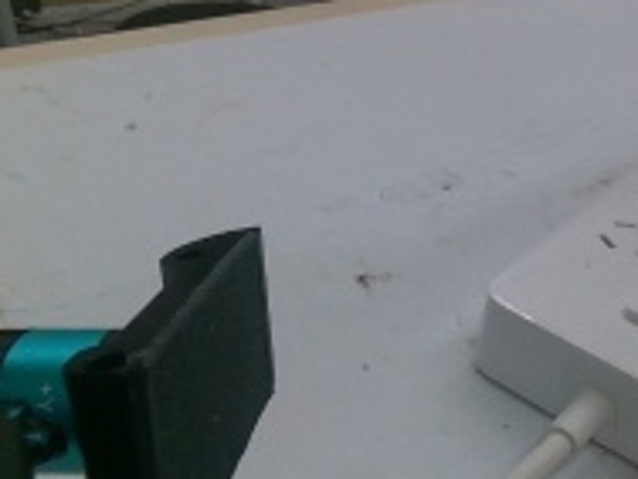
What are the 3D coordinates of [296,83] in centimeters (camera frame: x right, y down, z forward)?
(-1.0, -8.4, 40.8)

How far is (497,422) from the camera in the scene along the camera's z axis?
8.20 inches

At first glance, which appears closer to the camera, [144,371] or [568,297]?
[144,371]

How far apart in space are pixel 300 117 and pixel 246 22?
14.2 centimetres

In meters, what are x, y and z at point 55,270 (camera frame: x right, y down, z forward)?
(-0.088, 0.011, 0.272)

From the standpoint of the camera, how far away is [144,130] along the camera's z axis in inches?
14.17

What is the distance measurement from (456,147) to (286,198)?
0.297ft

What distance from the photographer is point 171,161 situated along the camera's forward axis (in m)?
0.336

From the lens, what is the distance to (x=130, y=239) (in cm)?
28.8

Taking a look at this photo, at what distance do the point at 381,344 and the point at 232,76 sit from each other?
22.4 cm

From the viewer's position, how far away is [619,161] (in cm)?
34.0

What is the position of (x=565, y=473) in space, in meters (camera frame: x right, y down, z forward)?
(0.067, 0.064, 0.192)

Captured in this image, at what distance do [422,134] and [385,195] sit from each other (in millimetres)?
61

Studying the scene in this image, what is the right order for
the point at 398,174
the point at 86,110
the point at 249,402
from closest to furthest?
the point at 249,402 < the point at 398,174 < the point at 86,110

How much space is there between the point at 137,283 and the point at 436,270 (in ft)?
0.341

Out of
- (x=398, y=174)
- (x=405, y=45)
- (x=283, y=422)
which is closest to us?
(x=283, y=422)

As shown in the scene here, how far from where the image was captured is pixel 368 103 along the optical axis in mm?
388

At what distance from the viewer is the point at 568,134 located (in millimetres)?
362

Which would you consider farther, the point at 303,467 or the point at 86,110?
the point at 86,110

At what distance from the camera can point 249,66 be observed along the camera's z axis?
0.427 meters

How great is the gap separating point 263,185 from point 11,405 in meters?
0.241

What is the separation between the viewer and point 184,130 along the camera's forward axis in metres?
0.360
